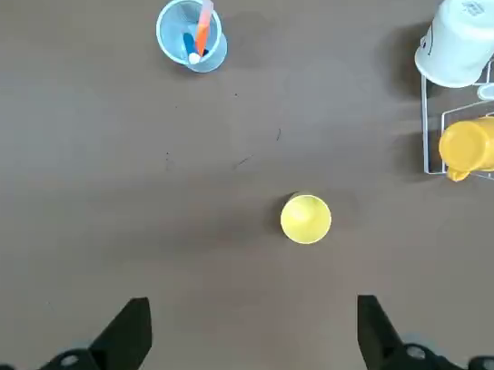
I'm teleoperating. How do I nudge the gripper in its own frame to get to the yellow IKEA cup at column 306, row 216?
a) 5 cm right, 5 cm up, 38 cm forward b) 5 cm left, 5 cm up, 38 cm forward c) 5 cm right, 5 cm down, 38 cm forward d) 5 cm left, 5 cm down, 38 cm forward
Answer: c
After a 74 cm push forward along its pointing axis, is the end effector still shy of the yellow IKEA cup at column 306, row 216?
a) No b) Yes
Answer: a
